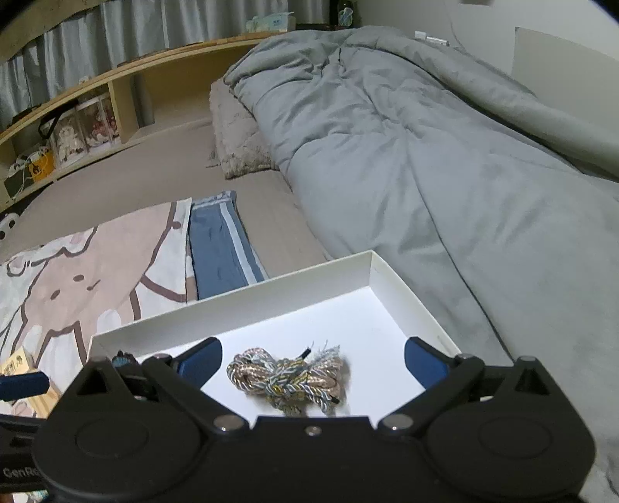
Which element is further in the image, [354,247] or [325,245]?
[325,245]

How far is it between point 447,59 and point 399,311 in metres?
0.525

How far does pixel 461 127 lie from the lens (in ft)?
1.129

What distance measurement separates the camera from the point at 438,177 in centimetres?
27.6

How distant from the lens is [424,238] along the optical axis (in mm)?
265

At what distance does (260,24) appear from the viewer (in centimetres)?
76.6

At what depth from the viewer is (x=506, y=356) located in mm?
184

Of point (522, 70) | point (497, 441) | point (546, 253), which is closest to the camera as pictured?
point (497, 441)

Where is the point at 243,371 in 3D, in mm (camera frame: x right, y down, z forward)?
(-57, 81, 209)

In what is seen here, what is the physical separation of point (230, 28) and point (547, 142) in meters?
1.215

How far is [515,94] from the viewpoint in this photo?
33.7cm

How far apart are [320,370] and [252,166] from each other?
1.697ft

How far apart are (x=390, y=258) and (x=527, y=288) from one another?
0.454ft

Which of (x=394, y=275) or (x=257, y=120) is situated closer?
(x=394, y=275)

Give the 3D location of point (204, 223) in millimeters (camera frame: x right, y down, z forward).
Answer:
(-174, -69, 422)

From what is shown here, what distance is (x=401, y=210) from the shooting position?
0.287 m

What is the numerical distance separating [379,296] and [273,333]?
119 mm

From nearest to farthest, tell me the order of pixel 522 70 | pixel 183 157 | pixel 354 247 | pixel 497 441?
pixel 497 441
pixel 354 247
pixel 522 70
pixel 183 157

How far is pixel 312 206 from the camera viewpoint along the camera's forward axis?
39.7cm

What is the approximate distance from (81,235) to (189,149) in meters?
0.428

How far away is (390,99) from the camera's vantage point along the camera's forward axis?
42.0 centimetres

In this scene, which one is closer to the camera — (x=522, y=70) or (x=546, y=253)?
(x=546, y=253)

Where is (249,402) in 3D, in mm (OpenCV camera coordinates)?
(-58, 117, 226)
